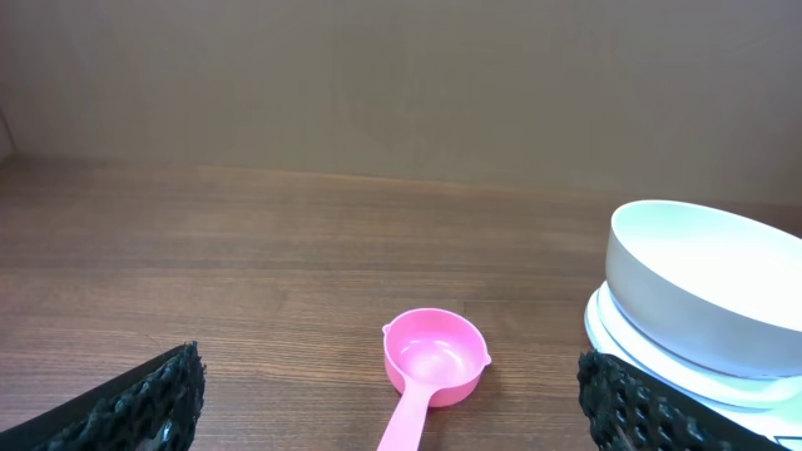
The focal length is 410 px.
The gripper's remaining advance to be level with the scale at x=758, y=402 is 119 mm.
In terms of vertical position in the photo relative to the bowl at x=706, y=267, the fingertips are further down.
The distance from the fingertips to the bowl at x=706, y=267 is 389 mm.
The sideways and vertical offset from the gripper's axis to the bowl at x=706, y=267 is 278 mm right and 122 mm down.
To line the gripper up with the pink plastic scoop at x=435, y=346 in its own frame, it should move 27 mm right and 154 mm down.
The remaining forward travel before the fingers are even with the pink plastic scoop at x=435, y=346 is 176 mm.
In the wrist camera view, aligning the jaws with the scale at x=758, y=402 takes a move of 239 mm right and 151 mm down.
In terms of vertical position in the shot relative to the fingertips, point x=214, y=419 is further down.
